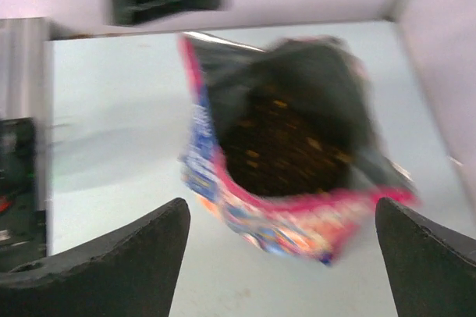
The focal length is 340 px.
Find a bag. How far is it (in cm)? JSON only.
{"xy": [300, 225], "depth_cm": 30.9}
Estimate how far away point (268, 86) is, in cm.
46.2
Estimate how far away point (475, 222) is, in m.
0.621
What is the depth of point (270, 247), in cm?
41.6
